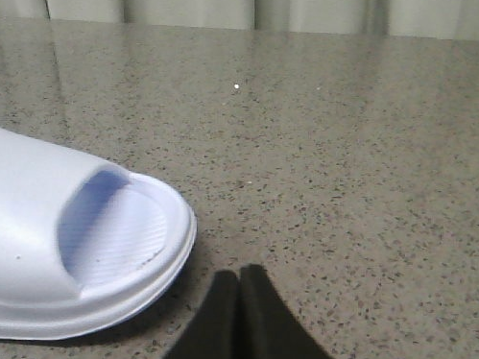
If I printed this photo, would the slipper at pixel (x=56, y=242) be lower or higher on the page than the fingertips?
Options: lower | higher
higher
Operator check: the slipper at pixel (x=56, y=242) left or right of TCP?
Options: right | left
left
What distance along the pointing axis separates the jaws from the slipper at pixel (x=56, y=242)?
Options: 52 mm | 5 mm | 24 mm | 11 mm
52 mm
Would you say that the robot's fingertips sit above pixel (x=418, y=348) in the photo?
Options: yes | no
yes
